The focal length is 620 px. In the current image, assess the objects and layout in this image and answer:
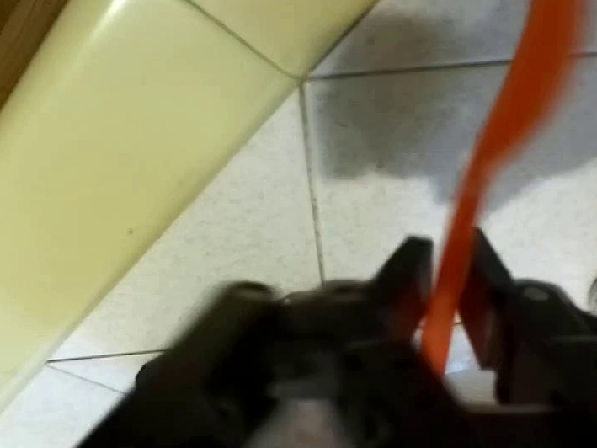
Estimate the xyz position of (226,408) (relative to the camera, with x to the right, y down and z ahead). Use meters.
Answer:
(-0.011, 0.028, 0.095)

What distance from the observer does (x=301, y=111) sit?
0.167m

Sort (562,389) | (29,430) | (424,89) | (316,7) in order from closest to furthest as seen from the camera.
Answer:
(562,389), (316,7), (424,89), (29,430)

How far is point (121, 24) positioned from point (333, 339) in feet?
0.290

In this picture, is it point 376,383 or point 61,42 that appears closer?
point 376,383

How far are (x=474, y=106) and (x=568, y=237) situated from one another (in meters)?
0.066

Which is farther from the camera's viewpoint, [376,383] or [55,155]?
[55,155]

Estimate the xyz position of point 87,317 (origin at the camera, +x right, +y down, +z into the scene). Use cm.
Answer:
(-7.3, 3.2, 21.9)

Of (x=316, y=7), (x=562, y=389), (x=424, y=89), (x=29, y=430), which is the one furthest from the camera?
(x=29, y=430)

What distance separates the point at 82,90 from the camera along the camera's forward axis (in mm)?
156

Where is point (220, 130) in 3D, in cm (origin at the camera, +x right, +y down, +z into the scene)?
(-2.1, -2.5, 16.5)

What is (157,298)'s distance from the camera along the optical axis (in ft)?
0.706

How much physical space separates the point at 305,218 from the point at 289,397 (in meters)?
0.090

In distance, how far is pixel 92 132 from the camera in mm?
164

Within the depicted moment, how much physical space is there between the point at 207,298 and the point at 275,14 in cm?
10.6

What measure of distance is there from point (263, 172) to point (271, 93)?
29 millimetres

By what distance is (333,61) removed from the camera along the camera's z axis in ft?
0.515

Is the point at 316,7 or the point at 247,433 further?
the point at 316,7

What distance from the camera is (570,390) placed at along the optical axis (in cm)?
9.2

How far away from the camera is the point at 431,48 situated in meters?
0.155

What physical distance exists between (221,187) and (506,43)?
89 millimetres

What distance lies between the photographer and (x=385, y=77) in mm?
161

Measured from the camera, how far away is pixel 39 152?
16.8 cm
